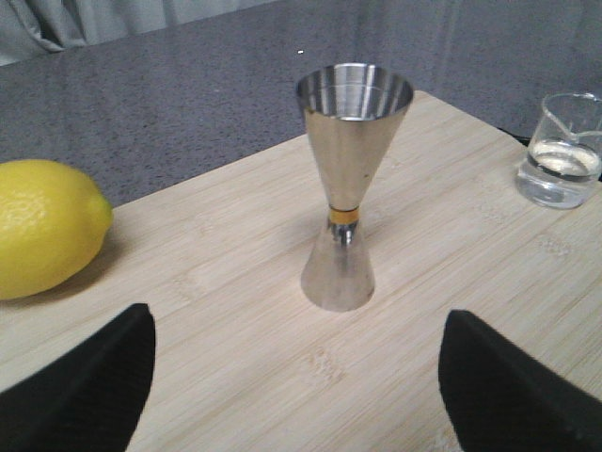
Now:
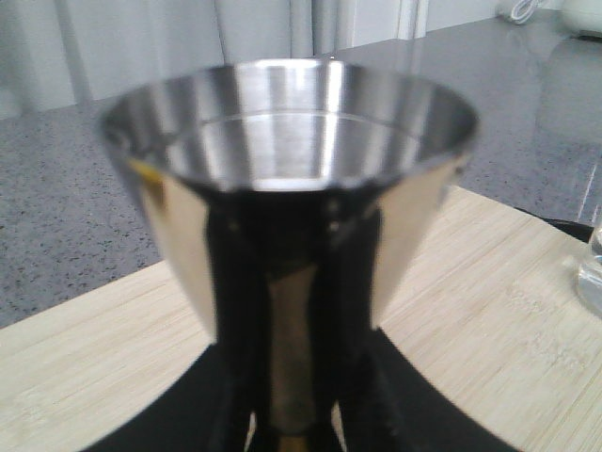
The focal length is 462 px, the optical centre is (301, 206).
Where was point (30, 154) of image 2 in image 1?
[147, 73]
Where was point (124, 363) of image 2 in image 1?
[247, 204]
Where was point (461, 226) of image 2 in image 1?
[454, 138]
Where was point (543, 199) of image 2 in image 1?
[526, 122]
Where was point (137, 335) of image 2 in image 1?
[251, 191]
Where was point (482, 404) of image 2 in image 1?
[438, 234]
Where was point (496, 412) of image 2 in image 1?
[445, 238]
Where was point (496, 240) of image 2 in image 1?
[475, 149]
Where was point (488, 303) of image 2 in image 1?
[458, 186]
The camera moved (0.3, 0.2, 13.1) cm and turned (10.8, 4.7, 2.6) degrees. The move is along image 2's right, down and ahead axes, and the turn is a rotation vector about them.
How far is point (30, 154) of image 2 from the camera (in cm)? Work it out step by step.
In image 1: (147, 73)
Lens distortion: small
Without the rotation = (147, 73) rotated by (-10.8, -4.7, -2.6) degrees = (106, 169)
Shift in x = 106 - 30 = 76 px
Pixels from centre = 106 - 301 = -195 px
Depth = (focal length · move right - pixels from centre · move ahead) / shift = (462 · 0.3 - (-195) · 13.1) / 76 = (138.6 - (-2554.5)) / 76 = 2693.1 / 76 = 35.4 cm
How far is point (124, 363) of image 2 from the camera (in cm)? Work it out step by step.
In image 1: (247, 204)
Lens distortion: small
Without the rotation = (247, 204) rotated by (-10.8, -4.7, -2.6) degrees = (209, 296)
Shift in x = 209 - 124 = 85 px
Pixels from centre = 209 - 301 = -92 px
Depth = (focal length · move right - pixels from centre · move ahead) / shift = (462 · 0.3 - (-92) · 13.1) / 85 = (138.6 - (-1205.2)) / 85 = 1343.8 / 85 = 15.8 cm
